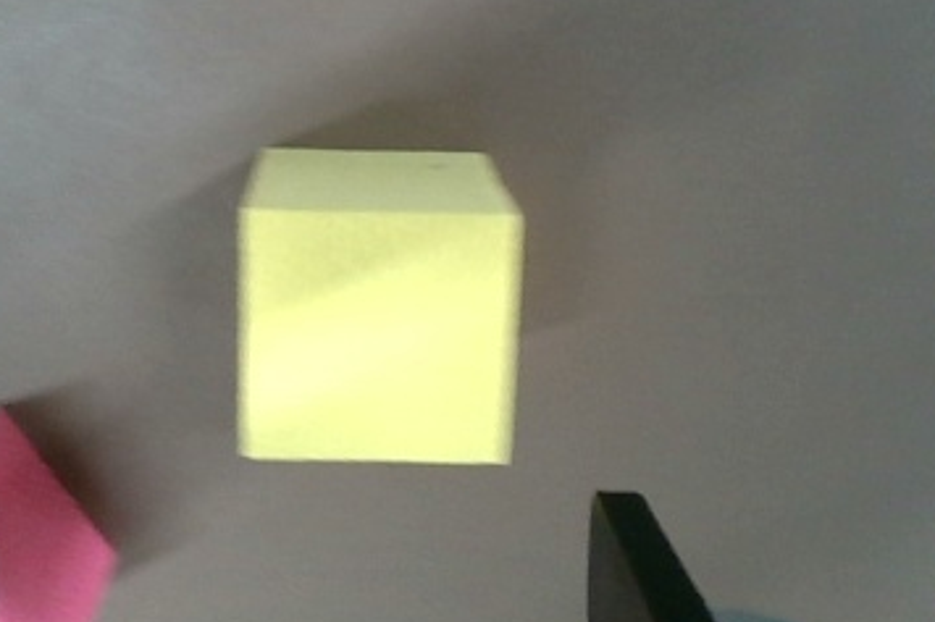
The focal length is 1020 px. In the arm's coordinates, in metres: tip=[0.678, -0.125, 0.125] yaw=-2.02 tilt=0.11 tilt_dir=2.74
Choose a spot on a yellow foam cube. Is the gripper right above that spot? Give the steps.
Yellow foam cube: at (376, 253)
Where the gripper would land: (305, 383)
Gap right in the picture ≈ 0.017 m
Gap up in the picture ≈ 0.030 m
Picture right, in the arm's axes = (cos(yaw), sin(yaw)) = (cos(-2.02), sin(-2.02)) = (-0.434, -0.901)
Picture up, in the arm's axes = (-sin(yaw), cos(yaw)) = (0.901, -0.434)
Move = gap right × picture right + gap up × picture up = 0.017 × (-0.434, -0.901) + 0.030 × (0.901, -0.434) = (0.020, -0.028) m
Goal = tip + move = (0.678, -0.125) + (0.020, -0.028) = (0.698, -0.153) m
Length of the move = √(0.020² + (-0.028)²) = 0.034 m
Lined up (within 0.02 m)? 0.034 ≥ 0.02, so no
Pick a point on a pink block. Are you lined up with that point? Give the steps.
Pink block: at (56, 562)
Where the gripper would land: (305, 383)
Gap right in the picture ≈ -0.073 m
Gap up in the picture ≈ -0.070 m
Picture right, in the arm's axes = (cos(yaw), sin(yaw)) = (cos(-2.02), sin(-2.02)) = (-0.434, -0.901)
Picture up, in the arm's axes = (-sin(yaw), cos(yaw)) = (0.901, -0.434)
Move = gap right × picture right + gap up × picture up = -0.073 × (-0.434, -0.901) + (-0.070) × (0.901, -0.434) = (-0.031, 0.096) m
Goal = tip + move = (0.678, -0.125) + (-0.031, 0.096) = (0.647, -0.029) m
Length of the move = √((-0.031)² + 0.096²) = 0.101 m
Lined up (within 0.02 m)? 0.101 ≥ 0.02, so no
